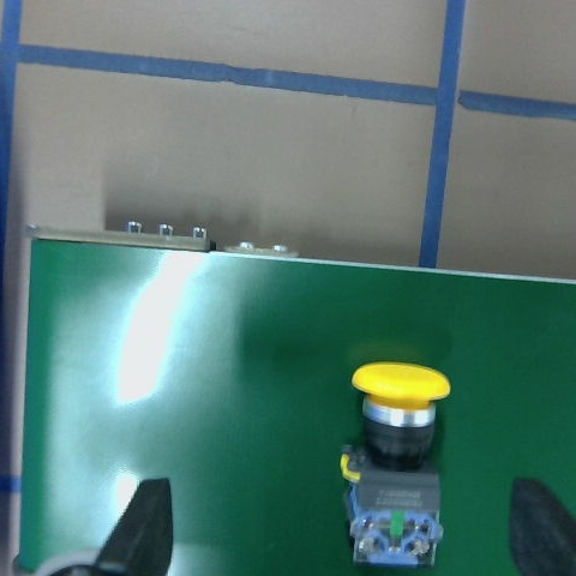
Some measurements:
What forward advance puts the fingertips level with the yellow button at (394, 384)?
8.0 centimetres
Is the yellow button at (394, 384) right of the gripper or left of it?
right
